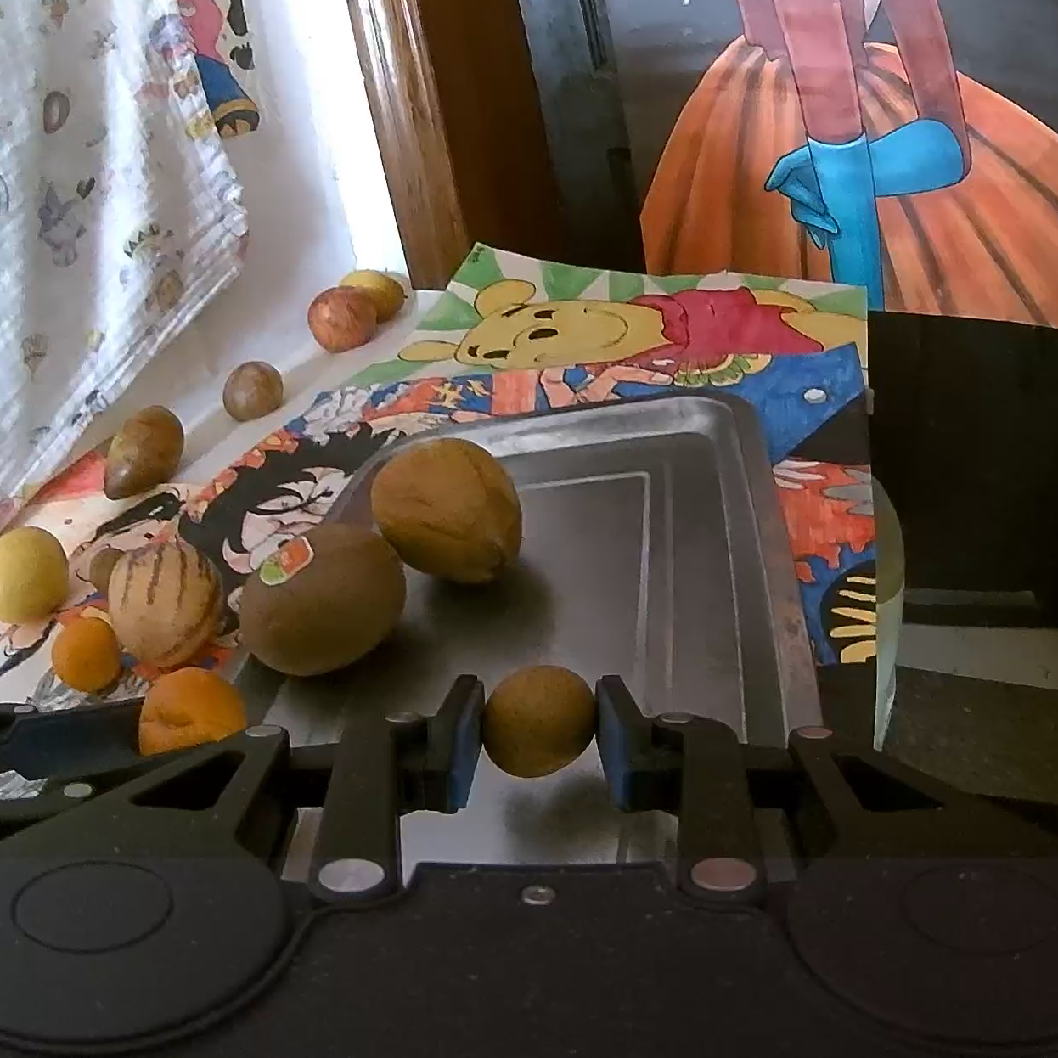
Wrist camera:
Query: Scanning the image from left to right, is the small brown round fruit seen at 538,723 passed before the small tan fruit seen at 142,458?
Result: no
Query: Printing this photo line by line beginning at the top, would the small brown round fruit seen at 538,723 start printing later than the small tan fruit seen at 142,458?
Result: yes
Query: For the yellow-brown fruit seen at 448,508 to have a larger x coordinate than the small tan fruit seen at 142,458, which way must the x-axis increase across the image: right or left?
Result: right
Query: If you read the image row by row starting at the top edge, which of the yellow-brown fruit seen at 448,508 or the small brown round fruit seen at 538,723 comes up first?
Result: the yellow-brown fruit
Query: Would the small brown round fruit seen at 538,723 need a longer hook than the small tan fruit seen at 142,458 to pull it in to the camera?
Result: no
